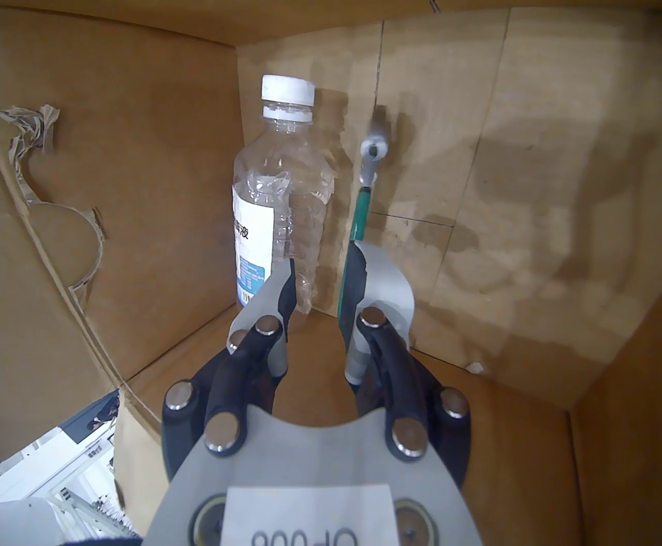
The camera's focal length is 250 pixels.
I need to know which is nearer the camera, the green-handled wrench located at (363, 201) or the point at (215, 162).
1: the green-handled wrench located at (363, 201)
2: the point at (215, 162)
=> 1
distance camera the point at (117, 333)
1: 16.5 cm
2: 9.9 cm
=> 1
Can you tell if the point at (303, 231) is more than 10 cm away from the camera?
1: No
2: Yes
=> 2
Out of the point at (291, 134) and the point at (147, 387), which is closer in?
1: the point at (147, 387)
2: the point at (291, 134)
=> 2
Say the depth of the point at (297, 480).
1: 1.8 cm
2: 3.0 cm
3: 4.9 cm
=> 3
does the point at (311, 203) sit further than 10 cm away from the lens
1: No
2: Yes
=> 2
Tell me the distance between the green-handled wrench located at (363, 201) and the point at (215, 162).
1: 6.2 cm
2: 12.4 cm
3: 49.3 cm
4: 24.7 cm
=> 2
